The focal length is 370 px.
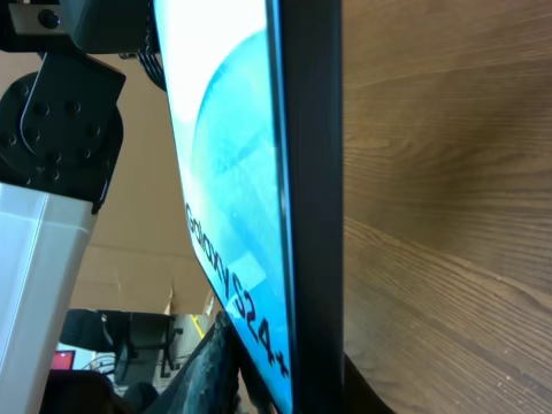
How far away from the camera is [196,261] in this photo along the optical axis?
955 mm

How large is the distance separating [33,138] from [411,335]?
41.3cm

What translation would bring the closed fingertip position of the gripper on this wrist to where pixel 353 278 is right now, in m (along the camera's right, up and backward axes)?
(0.109, -0.067, -0.434)

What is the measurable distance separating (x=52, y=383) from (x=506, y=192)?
0.440m

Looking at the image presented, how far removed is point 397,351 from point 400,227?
0.150 metres

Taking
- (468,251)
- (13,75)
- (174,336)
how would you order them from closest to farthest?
(468,251), (13,75), (174,336)

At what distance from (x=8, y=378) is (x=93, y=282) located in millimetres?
699

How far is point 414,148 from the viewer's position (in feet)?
1.557

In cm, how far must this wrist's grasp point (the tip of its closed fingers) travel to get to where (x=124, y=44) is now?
9.6

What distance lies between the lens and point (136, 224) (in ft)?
2.875

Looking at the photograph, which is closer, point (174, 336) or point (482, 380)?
point (482, 380)

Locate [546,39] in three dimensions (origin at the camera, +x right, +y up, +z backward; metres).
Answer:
(0.264, 0.163, -0.356)

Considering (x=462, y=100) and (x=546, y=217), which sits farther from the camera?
(x=462, y=100)

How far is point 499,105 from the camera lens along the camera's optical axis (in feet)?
1.264

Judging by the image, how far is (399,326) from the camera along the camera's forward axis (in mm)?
446

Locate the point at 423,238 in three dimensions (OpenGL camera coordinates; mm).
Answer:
(175, -37, -438)

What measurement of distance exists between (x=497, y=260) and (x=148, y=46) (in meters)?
0.367

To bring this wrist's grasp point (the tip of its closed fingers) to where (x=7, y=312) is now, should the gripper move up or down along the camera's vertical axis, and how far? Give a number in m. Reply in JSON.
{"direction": "down", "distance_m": 0.026}

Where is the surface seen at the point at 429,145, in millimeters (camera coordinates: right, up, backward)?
(189, 76, -455)

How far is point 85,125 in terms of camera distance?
7.71 inches

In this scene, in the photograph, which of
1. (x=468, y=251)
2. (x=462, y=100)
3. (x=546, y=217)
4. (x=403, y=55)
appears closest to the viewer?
(x=546, y=217)

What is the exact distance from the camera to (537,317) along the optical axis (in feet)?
1.050

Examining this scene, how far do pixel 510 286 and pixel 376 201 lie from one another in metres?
0.206

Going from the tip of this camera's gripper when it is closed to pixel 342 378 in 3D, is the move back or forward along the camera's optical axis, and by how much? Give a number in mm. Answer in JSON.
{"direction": "back", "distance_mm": 33}

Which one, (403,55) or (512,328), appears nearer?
(512,328)

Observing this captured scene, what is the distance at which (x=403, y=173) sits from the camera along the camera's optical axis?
0.484m

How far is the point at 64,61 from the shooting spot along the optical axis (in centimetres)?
18.2
